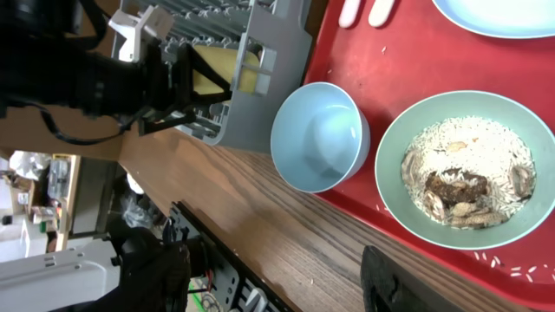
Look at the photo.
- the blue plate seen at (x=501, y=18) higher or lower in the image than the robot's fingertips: higher
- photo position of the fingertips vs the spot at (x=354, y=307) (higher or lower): higher
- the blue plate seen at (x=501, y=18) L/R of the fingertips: right
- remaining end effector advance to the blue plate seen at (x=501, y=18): 0.189 m
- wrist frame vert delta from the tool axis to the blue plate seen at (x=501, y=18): 0.078 m up
